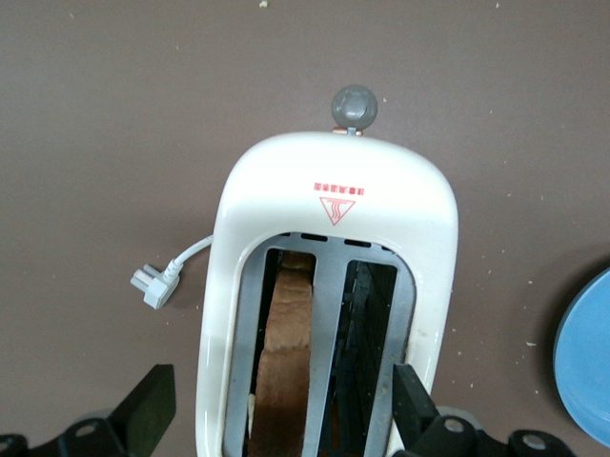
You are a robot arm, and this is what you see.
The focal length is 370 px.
farther item, the blue plate at <585, 372> vs the cream toaster at <333, 181>:
The blue plate.
the point at <138, 327> depth:
36.8 centimetres.
the point at <256, 324> depth estimate:
19.5 centimetres.
true distance the blue plate at <585, 372> to the point at <138, 327>:
43.2 centimetres.
estimated 3D distance, the cream toaster at <333, 181> to the point at <89, 25>:
30.4 centimetres.
depth of the point at <50, 294>:
36.8 centimetres.
depth to the point at <89, 25>:
32.8 centimetres.
measured distance the point at <99, 237> to the point at <423, 118>:
32.4 centimetres.
